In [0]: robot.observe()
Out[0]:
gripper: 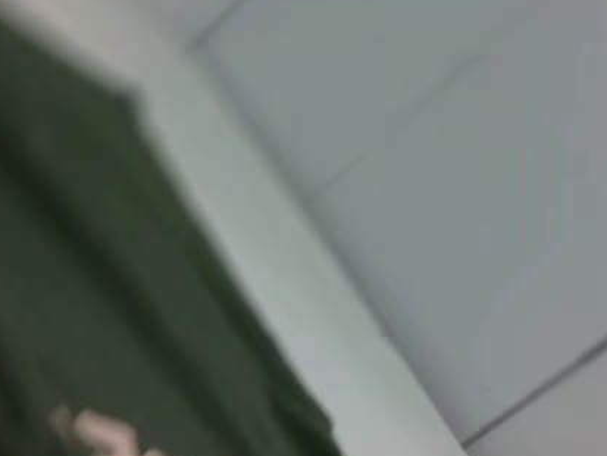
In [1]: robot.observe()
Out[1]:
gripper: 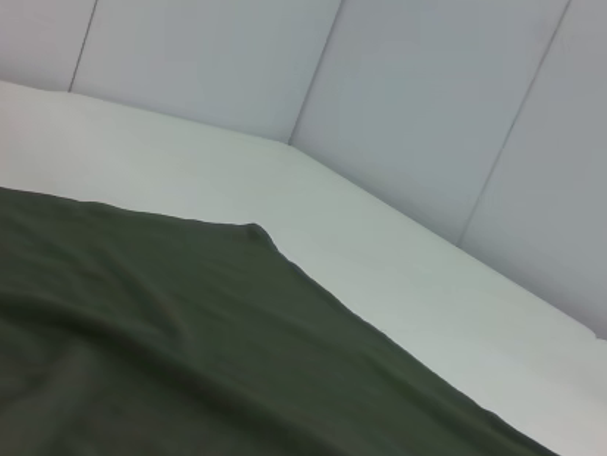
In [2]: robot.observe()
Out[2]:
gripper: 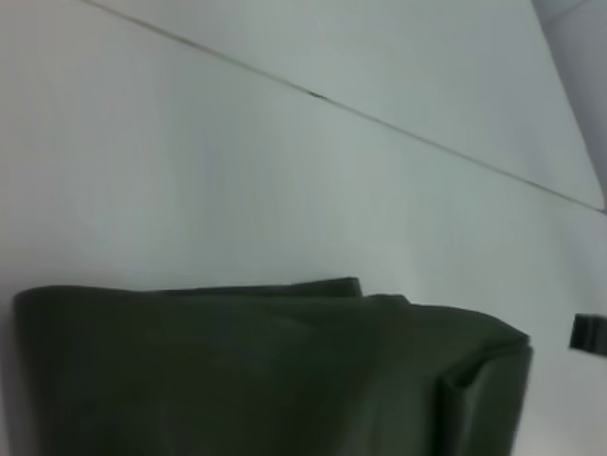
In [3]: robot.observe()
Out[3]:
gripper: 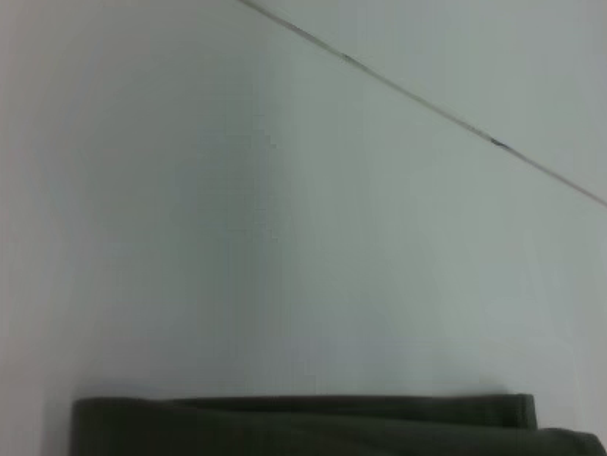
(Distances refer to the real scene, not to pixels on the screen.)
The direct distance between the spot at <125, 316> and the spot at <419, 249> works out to 15 centimetres.
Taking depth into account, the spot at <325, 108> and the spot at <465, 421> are 13 centimetres apart.
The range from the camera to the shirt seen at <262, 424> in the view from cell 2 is 32 centimetres.
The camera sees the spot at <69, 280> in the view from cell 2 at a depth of 34 centimetres.
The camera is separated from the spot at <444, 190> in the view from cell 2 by 63 centimetres.
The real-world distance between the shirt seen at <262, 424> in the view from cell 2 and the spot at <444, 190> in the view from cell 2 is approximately 34 centimetres.
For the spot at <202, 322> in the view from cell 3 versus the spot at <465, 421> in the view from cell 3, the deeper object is the spot at <465, 421> in the view from cell 3.
